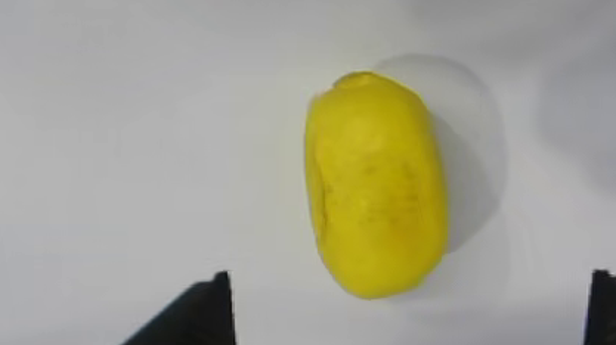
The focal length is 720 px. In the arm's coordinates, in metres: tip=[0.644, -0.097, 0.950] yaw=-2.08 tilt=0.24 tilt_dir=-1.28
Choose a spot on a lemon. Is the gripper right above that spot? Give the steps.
Lemon: at (377, 187)
Where the gripper would land: (353, 190)
Gap right in the picture ≈ 0.006 m
Gap up in the picture ≈ 0.001 m
Picture right, in the arm's axes = (cos(yaw), sin(yaw)) = (cos(-2.08), sin(-2.08)) = (-0.487, -0.873)
Picture up, in the arm's axes = (-sin(yaw), cos(yaw)) = (0.873, -0.487)
Move = gap right × picture right + gap up × picture up = 0.006 × (-0.487, -0.873) + 0.001 × (0.873, -0.487) = (-0.002, -0.006) m
Target = tip + move = (0.644, -0.097) + (-0.002, -0.006) = (0.642, -0.103) m
Distance to move = √((-0.002)² + (-0.006)²) = 0.006 m
Lined up (within 0.02 m)? 0.006 < 0.02, so yes
